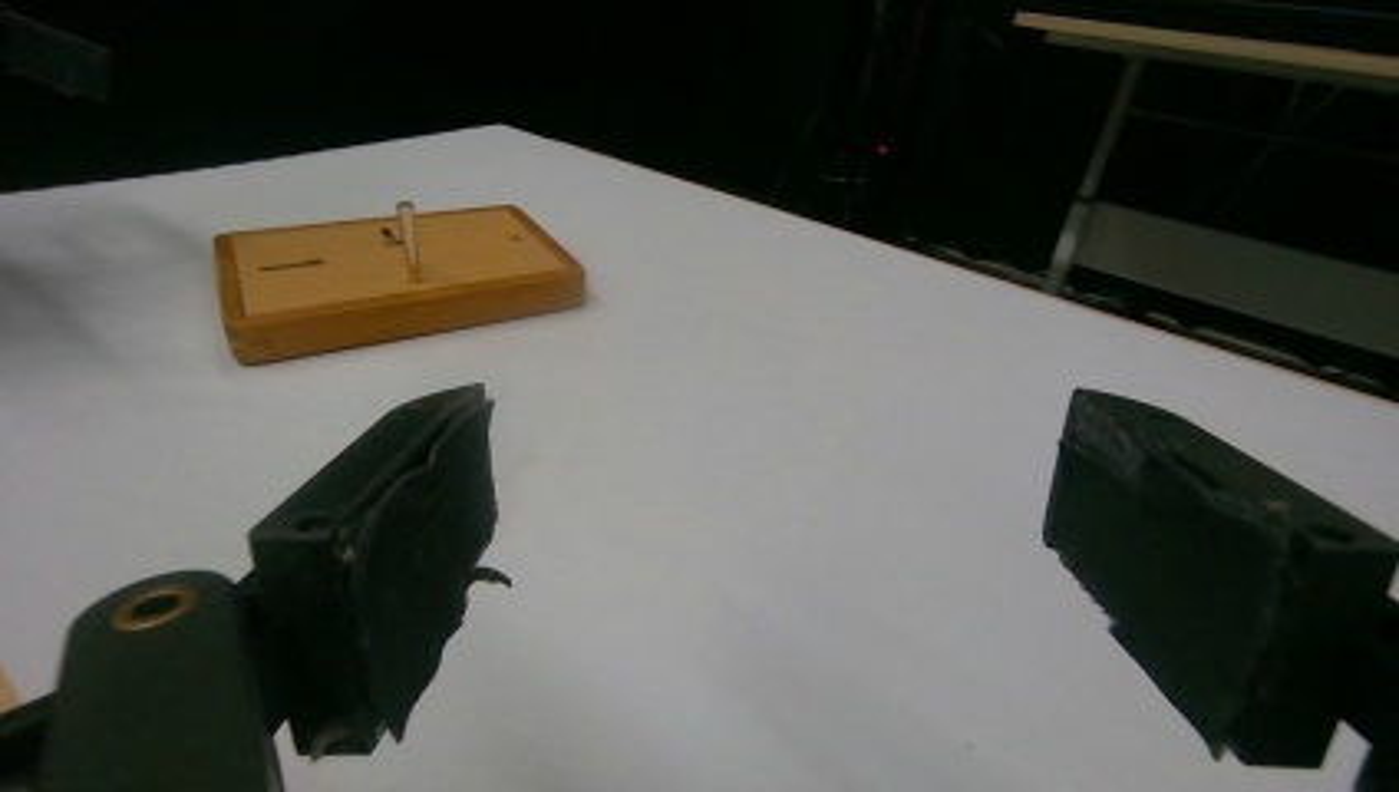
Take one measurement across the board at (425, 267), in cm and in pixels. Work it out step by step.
Actual size: about 16.8 cm
Edge pixels: (223, 302), (558, 245)
Apparent size = sqrt((558 - 223)^2 + (302 - 245)^2) = 340 px
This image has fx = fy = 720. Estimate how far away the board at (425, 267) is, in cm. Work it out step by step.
Depth = focal length * actual size / apparent size = 720 * 16.8 / 340 = 35.6 cm
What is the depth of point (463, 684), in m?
0.198
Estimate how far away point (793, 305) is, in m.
0.425
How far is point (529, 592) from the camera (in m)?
0.227
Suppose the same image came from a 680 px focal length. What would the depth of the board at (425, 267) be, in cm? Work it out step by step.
Depth = focal length * actual size / apparent size = 680 * 16.8 / 340 = 33.6 cm
